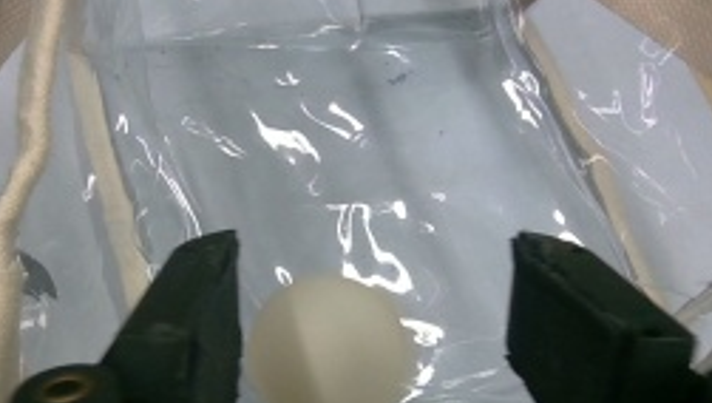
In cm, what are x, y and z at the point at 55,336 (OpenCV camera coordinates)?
(-11.9, 5.3, 23.4)

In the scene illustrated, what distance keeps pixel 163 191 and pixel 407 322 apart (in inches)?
4.82

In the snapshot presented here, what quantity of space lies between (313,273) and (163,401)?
0.673 ft

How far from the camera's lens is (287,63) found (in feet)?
1.031

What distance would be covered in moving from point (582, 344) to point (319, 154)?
0.228m

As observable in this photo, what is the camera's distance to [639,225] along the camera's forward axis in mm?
328

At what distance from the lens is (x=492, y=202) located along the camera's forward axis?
312 mm

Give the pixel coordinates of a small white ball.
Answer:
(327, 353)

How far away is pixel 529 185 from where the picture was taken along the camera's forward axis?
32.2cm

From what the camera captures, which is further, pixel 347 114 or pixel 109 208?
pixel 347 114

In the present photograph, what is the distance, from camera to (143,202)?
263 millimetres

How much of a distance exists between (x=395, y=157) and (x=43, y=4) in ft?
0.772

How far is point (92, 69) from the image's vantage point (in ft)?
0.919

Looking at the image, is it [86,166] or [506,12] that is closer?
[86,166]

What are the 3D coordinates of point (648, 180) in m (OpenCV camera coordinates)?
(0.158, -0.011, 0.342)

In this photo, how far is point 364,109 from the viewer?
315 mm

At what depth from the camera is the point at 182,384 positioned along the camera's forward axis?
0.225 feet

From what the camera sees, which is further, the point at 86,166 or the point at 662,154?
the point at 662,154
